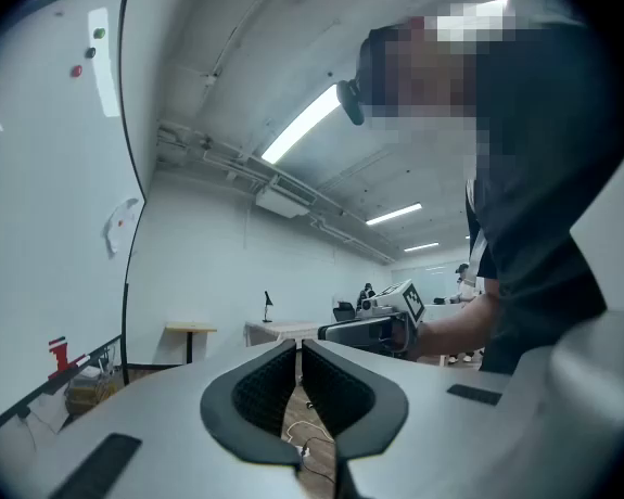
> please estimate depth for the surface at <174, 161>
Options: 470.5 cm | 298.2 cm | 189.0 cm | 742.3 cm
189.0 cm
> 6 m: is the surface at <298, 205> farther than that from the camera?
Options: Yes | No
No
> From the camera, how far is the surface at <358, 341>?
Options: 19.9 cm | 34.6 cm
19.9 cm
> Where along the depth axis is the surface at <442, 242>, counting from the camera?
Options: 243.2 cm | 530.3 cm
530.3 cm
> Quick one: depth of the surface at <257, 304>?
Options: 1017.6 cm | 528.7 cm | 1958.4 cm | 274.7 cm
274.7 cm
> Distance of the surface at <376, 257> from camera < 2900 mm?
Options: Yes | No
No
